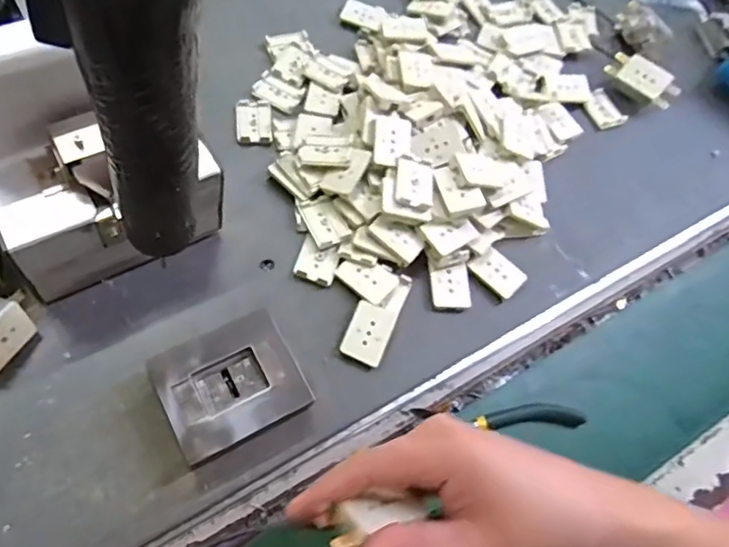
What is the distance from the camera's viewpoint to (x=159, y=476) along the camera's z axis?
0.320 m

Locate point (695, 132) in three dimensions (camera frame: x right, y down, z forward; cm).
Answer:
(27.9, -12.3, 52.6)

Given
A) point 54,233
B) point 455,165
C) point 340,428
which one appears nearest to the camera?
point 54,233

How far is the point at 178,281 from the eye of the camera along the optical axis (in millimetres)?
372

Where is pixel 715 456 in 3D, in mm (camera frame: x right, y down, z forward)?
(247, 130, 455)

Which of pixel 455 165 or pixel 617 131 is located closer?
pixel 455 165

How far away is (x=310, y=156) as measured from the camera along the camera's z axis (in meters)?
0.404

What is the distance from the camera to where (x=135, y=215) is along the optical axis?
0.742 feet

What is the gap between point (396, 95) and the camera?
42.5cm

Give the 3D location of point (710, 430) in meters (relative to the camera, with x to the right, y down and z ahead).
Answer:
(0.248, 0.113, 0.462)

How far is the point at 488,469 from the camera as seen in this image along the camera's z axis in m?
0.270

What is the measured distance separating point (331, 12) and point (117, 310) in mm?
321

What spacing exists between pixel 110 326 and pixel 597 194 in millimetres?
385

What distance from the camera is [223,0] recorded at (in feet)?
1.541

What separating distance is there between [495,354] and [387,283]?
0.341 feet

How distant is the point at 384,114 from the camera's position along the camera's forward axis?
16.35 inches

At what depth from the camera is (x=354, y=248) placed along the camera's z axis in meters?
0.399

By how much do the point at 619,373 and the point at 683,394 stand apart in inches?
2.13

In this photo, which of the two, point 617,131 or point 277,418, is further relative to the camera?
point 617,131

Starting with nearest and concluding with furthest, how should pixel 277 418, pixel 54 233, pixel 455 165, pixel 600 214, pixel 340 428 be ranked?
1. pixel 54 233
2. pixel 277 418
3. pixel 340 428
4. pixel 455 165
5. pixel 600 214

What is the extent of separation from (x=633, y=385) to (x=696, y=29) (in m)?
0.359

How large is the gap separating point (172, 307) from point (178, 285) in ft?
0.051
